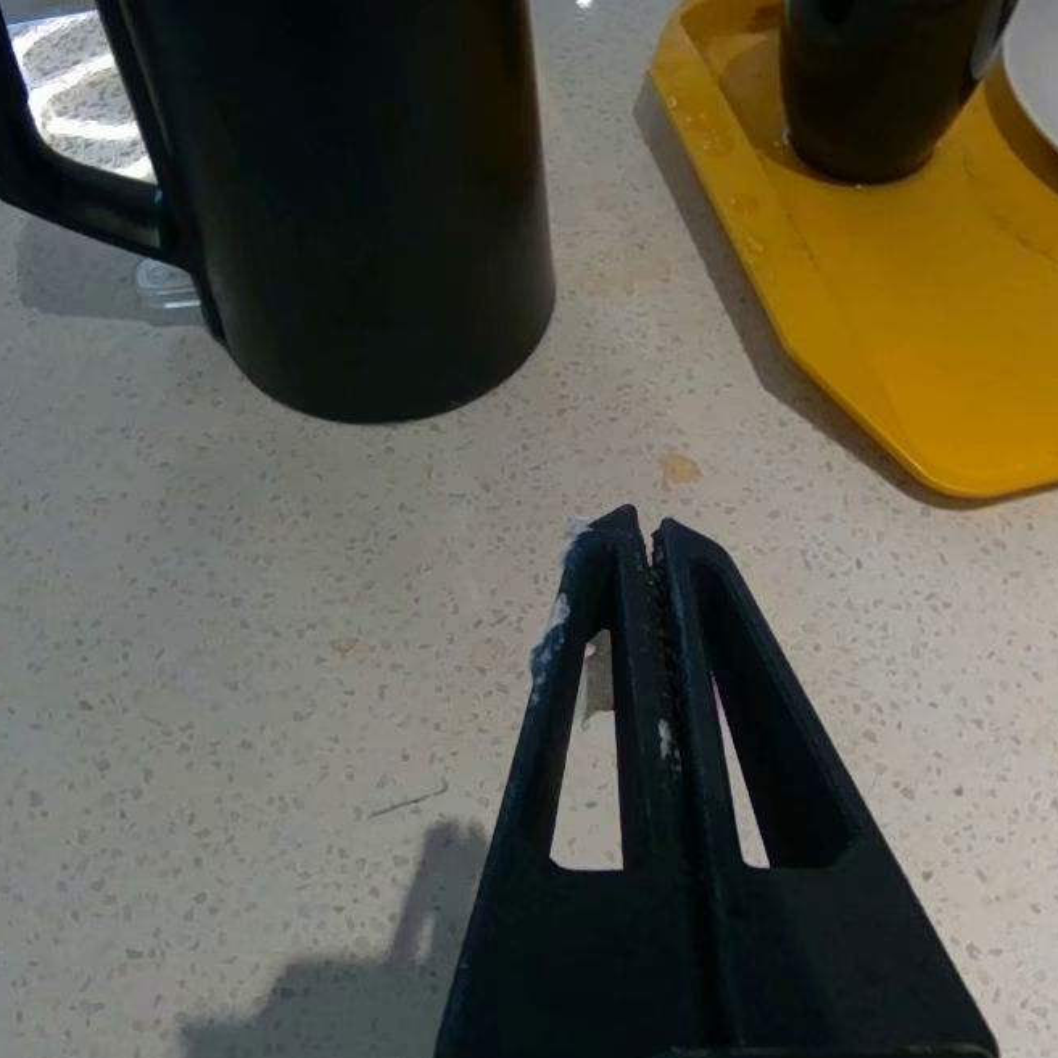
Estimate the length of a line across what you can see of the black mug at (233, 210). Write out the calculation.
Real size ≈ 17.5 cm
Opposite edges: (26, 210), (545, 210)
Size in the image = 545 - 26 = 519 px
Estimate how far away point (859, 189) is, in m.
0.451
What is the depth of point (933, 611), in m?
0.352
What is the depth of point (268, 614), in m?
0.353
